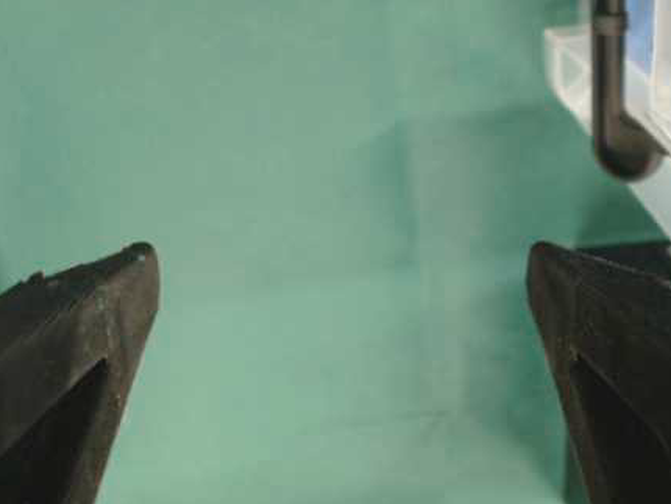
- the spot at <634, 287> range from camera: 0.135 metres
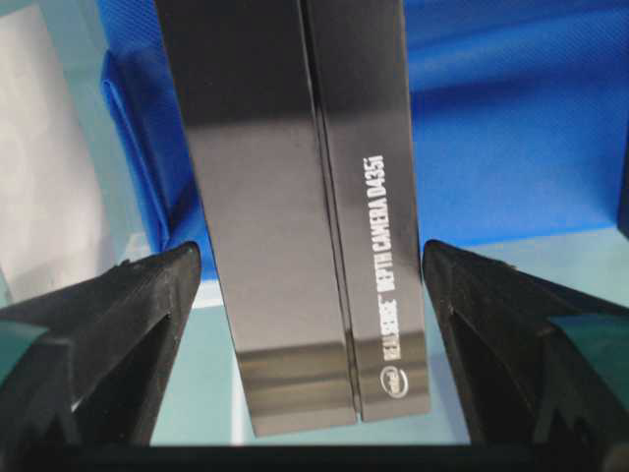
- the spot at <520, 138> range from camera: 0.247 metres
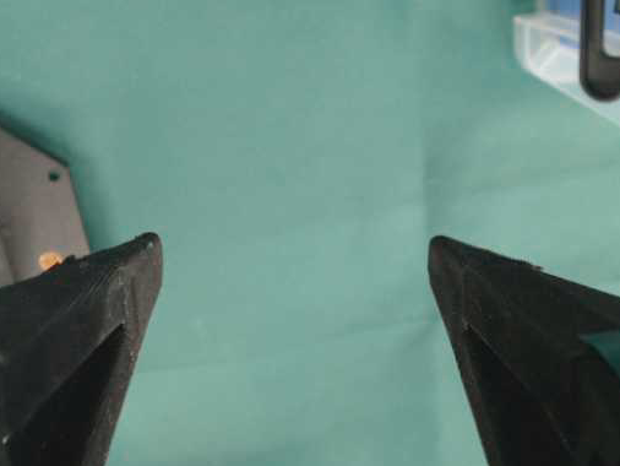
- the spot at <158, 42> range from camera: 0.372 metres
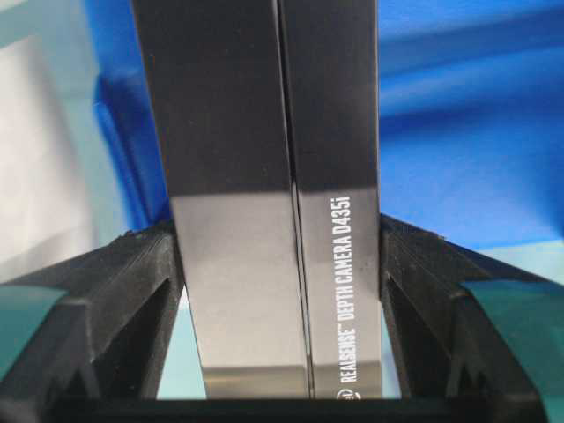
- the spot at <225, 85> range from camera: 0.132 metres
